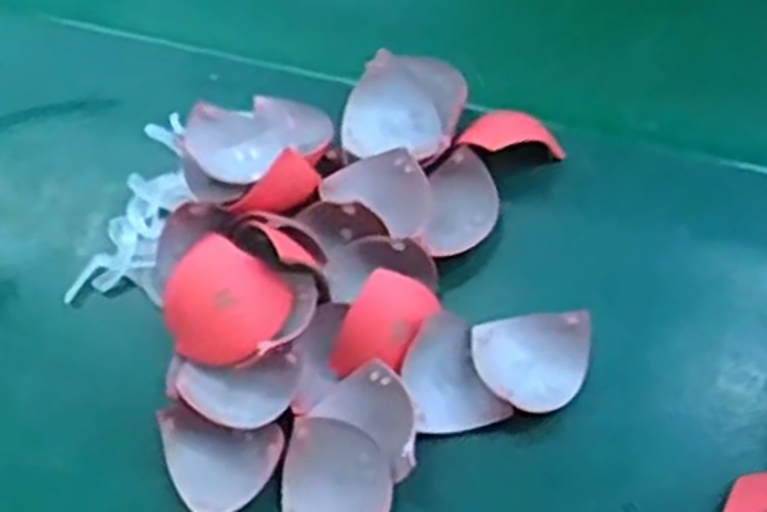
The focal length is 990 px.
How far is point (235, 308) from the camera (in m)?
0.495
